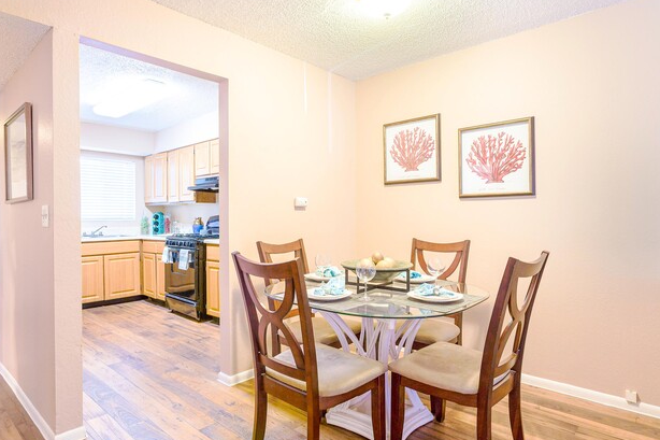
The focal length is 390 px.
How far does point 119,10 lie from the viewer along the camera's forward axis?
2.12m

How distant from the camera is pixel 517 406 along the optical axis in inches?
69.2

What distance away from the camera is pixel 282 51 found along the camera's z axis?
9.79 ft

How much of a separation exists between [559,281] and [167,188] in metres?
4.69

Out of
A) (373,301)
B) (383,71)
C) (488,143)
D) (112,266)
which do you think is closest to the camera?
(373,301)

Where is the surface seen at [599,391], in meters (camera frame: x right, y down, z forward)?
(1.65, 1.05, 2.41)

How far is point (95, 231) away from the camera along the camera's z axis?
523 cm

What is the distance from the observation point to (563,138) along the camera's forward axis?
8.36ft

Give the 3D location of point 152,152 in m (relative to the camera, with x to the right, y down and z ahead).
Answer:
(-2.62, -1.00, 5.66)

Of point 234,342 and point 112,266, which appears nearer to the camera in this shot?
point 234,342

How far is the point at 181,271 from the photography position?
432 centimetres

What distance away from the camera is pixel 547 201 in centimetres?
261

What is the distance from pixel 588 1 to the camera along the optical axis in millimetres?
2329

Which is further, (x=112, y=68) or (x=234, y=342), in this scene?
(x=112, y=68)

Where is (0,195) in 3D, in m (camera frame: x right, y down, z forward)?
(-2.44, -0.18, 2.82)

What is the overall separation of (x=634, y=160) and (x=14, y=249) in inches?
153

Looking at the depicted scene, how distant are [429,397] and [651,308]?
138cm

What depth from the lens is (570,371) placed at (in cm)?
252

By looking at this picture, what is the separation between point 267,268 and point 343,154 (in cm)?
222

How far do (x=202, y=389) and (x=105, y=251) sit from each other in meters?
2.98

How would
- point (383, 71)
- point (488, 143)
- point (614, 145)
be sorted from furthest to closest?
point (383, 71) > point (488, 143) > point (614, 145)

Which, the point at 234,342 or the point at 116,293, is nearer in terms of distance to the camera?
the point at 234,342

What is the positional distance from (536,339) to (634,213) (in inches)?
39.1
